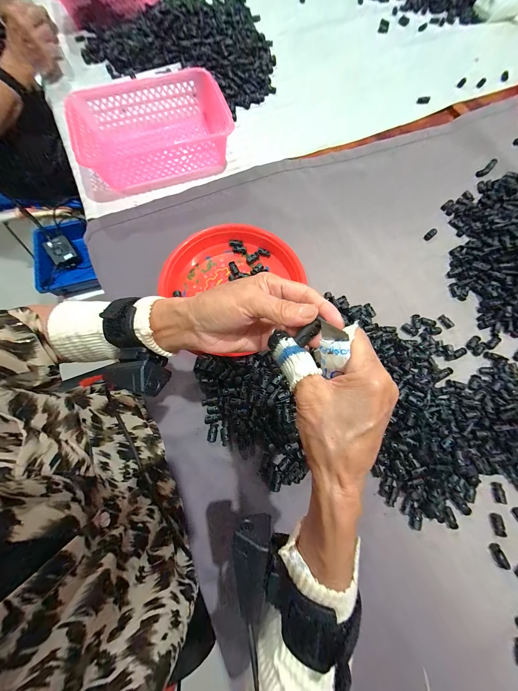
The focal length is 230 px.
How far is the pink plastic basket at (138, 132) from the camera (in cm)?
49.9
